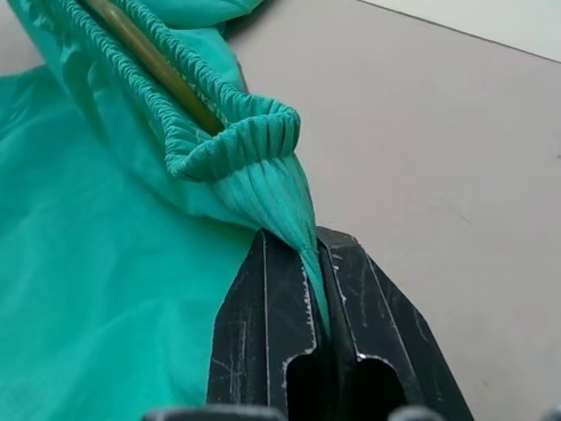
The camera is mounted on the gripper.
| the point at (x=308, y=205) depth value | 81 mm |
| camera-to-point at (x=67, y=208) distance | 205 mm |
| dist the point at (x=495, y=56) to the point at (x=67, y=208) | 237 mm |
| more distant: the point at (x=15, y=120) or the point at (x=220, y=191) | the point at (x=15, y=120) |
